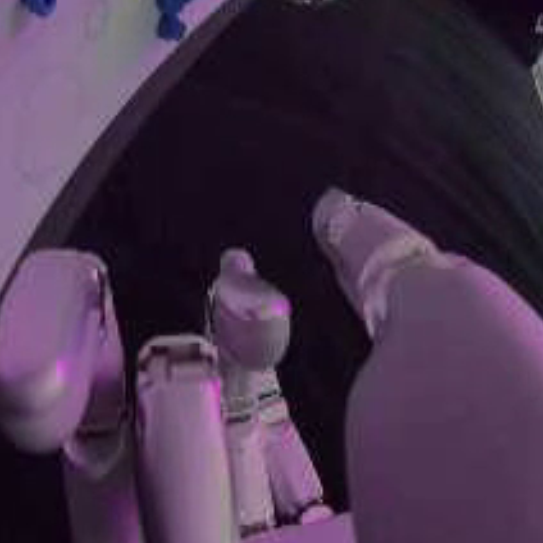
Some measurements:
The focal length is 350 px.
Prompt: The point at (523, 39) is how far from the camera? (in m) Roughly is fine. Return JSON.
Response: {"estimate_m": 2.0}

Prompt: How far does the point at (113, 90) sit from the point at (536, 119)? (in m) Roughly is fine. Return JSON.
Response: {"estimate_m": 2.5}

Prompt: Find the depth of the point at (503, 21). (in m) Roughly is fine. Return JSON.
Response: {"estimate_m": 2.0}

Prompt: Give the depth of the point at (536, 119) relative to the camera. (in m) Roughly is fine. Return JSON.
Response: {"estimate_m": 1.8}

Prompt: How much deeper does the point at (539, 252) sit in the image than the point at (75, 167)? (in m) Roughly is fine. Return JSON.
Response: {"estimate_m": 1.0}

Prompt: Would you say the point at (90, 6) lies more than 0.1 m from where the camera is? Return JSON.
Response: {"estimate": true}

Prompt: Find the real distance, not the image one, between the point at (523, 39) and the point at (539, 252). (in m) Roughly is fine. Return JSON.
Response: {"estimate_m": 1.7}

Prompt: How far off is the point at (113, 90) from whoever took this picture? (in m) Roughly is fine. Return JSON.
Response: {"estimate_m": 0.3}

